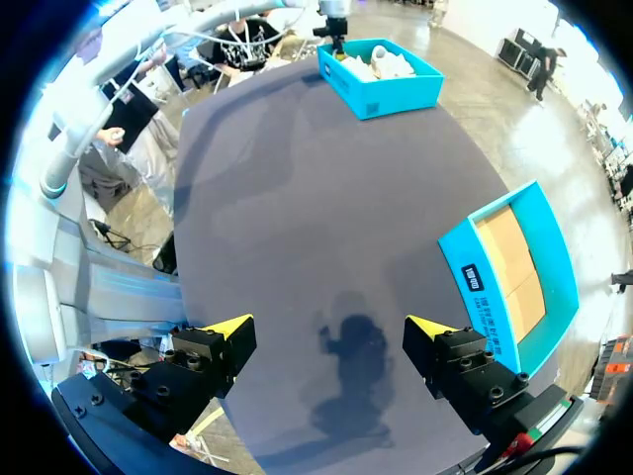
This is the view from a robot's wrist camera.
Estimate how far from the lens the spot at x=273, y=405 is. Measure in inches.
14.0 inches

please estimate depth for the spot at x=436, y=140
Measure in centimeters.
50.7 centimeters

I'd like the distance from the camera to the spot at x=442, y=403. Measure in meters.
0.323 meters

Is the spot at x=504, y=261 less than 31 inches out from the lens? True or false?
true

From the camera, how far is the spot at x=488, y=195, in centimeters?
44.8 centimeters

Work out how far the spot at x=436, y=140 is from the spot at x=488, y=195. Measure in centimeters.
22.1 centimeters

